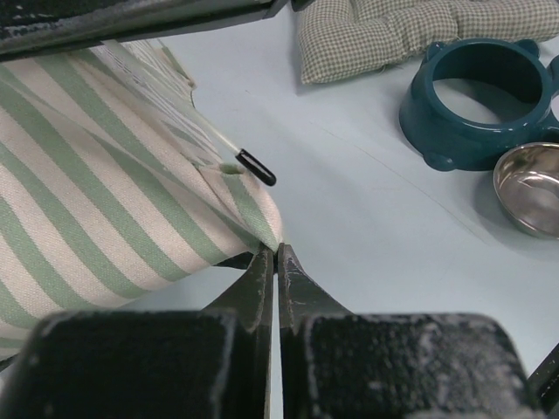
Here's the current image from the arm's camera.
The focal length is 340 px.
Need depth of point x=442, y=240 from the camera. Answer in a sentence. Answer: The estimated depth of point x=442, y=240 from the camera is 36.0 cm.
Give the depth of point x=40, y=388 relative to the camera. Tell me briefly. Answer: The scene depth at point x=40, y=388 is 3.0 cm.
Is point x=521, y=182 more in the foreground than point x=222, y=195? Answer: nope
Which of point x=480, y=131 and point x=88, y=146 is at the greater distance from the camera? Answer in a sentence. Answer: From the camera's viewpoint, the farther of point x=480, y=131 and point x=88, y=146 is point x=480, y=131.
